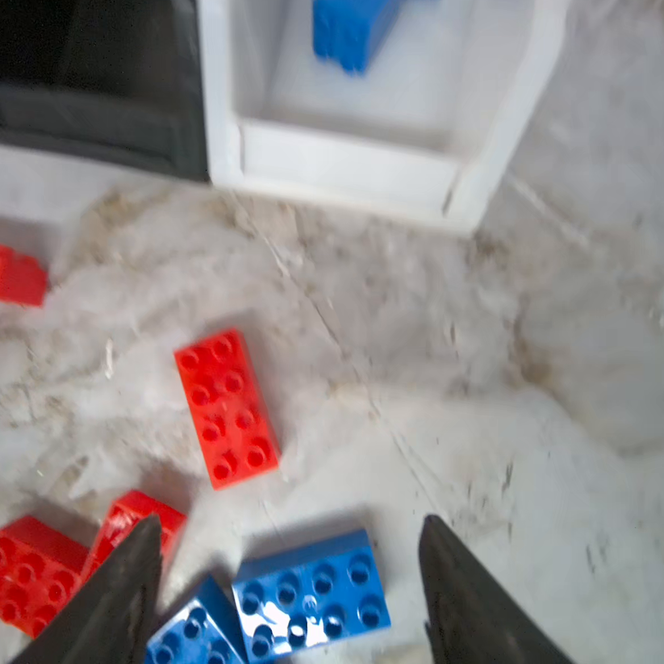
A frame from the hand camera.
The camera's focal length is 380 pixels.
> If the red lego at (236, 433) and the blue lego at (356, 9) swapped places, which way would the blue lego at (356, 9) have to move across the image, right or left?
Left
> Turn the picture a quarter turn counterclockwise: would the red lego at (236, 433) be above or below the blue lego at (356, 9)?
Below
